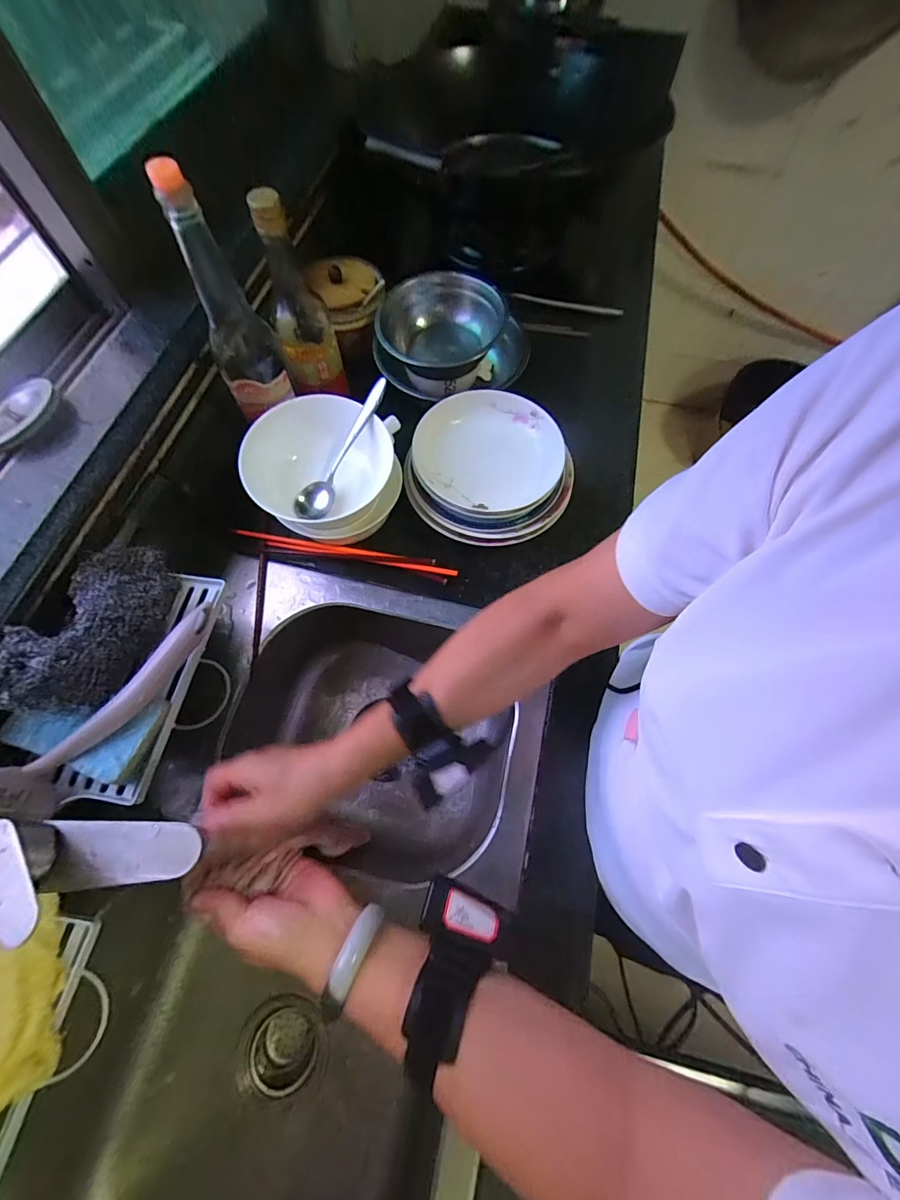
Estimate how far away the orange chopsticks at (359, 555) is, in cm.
51.5
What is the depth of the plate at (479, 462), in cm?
51.3
